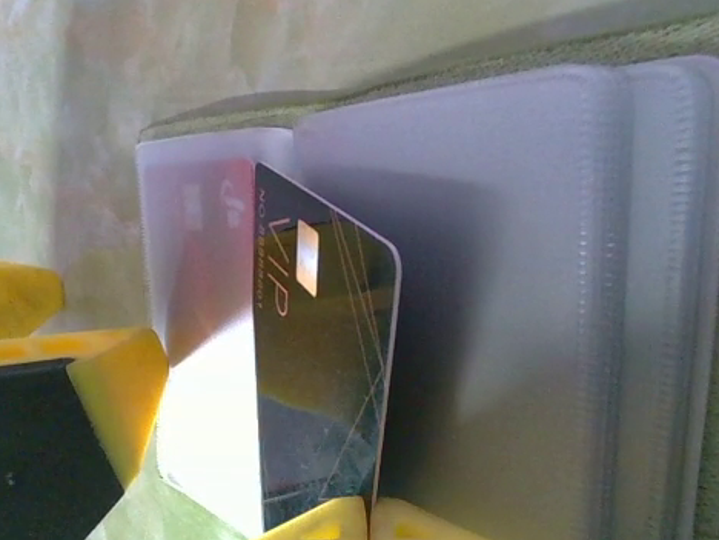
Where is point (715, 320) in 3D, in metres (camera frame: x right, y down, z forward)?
(0.045, 0.006, 0.076)

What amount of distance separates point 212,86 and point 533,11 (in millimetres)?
86

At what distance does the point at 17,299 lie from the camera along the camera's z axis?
8.79 inches

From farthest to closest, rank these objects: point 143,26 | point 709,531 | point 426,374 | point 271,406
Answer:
point 143,26 > point 271,406 > point 426,374 > point 709,531

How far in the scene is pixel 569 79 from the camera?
7.5 centimetres

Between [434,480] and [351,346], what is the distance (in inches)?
1.09

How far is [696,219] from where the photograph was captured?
7.4 cm

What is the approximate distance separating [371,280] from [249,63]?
0.237 feet

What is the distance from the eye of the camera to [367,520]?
0.082 meters

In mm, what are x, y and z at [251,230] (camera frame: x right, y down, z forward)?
(-23, -8, 129)

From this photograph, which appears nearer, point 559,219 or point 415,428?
point 559,219

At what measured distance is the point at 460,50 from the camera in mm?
99

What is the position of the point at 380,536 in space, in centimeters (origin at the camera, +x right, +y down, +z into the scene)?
(0.3, 3.5, 7.6)

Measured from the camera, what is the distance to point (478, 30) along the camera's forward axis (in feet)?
0.316

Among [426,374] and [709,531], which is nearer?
[709,531]

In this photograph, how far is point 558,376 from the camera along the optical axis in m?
0.081

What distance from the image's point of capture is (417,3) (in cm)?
10.4

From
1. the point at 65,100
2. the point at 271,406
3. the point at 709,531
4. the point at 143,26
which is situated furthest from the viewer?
the point at 65,100

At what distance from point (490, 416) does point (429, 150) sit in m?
0.041

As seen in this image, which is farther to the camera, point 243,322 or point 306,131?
point 243,322

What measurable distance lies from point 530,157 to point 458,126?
12 millimetres

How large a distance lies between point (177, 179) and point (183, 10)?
0.044 meters

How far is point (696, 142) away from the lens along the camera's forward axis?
0.073 m
